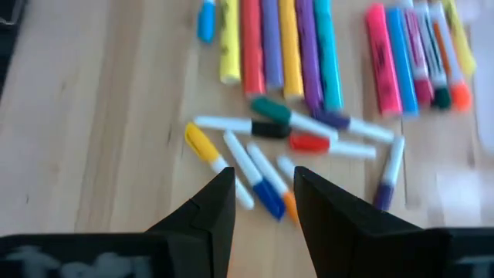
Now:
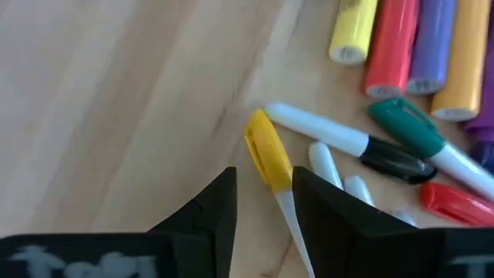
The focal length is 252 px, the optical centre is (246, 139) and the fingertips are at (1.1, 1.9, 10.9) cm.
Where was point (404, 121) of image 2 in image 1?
[269, 108]
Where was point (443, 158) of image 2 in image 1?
[293, 122]
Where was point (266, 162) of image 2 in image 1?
[202, 150]
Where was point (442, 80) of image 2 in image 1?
[282, 82]
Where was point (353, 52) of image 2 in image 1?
[233, 78]
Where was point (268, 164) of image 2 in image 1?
[204, 151]
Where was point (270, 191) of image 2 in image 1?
[208, 165]
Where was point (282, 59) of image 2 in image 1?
[196, 90]
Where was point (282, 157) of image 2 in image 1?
[210, 145]
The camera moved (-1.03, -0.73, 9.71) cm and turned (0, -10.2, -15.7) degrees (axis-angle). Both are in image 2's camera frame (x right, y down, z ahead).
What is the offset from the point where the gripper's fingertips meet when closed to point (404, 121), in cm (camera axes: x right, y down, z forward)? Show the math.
Match in image 1: (269, 108)
Lens distortion: small
Corrected for the turn = (269, 108) rotated by (0, 10.2, 15.7) degrees = (323, 121)
Shift in x = 323 - 404 = -81 px
Pixels from centre = 323 - 246 = 77 px
Depth = (focal length * move right - pixels from centre * move ahead) / shift = (252 * (-1.03) - 77 * 9.71) / (-81) = (-259.56 - 747.67) / (-81) = -1007.23 / (-81) = 12.4 cm
Right of the camera ~ 7.9 cm
Down from the camera ~ -0.9 cm
From the fingertips = (right, down, depth) - fingertips = (7.9, -0.9, 12.4) - (1.1, 1.9, 10.9) = (6.8, -2.8, 1.5) cm
Would the fingertips close on that exact spot? no
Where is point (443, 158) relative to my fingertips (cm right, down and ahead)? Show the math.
Match in image 1: (293, 122)
Lens distortion: small
Corrected for the turn = (293, 122) rotated by (0, 10.2, 15.7) degrees = (344, 142)
Shift in x = 344 - 443 = -99 px
Pixels from centre = 344 - 246 = 98 px
Depth = (focal length * move right - pixels from centre * move ahead) / shift = (252 * (-1.03) - 98 * 9.71) / (-99) = (-259.56 - 951.58) / (-99) = -1211.14 / (-99) = 12.2 cm
Right of the camera ~ 9.7 cm
Down from the camera ~ 0.9 cm
From the fingertips = (right, down, depth) - fingertips = (9.7, 0.9, 12.2) - (1.1, 1.9, 10.9) = (8.6, -1.0, 1.3) cm
Would the fingertips close on that exact spot? no
